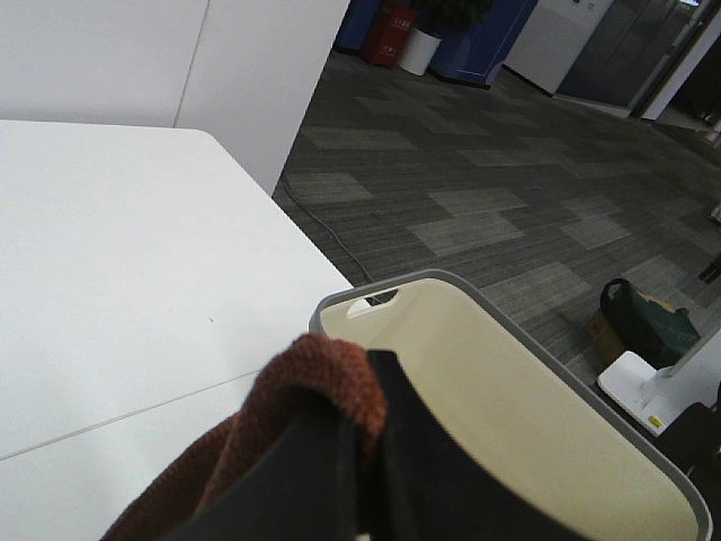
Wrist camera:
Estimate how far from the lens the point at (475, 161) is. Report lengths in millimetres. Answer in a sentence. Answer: The distance from the camera to the point at (475, 161) is 4362 millimetres.
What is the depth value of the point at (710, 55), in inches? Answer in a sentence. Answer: Along the camera's viewing axis, the point at (710, 55) is 319.4 inches out.
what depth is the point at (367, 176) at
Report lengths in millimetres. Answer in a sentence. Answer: The point at (367, 176) is at a depth of 3337 millimetres.
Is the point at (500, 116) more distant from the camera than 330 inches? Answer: No.
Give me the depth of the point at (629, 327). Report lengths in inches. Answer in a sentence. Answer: The point at (629, 327) is at a depth of 107.3 inches.
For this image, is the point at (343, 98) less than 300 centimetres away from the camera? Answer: No.
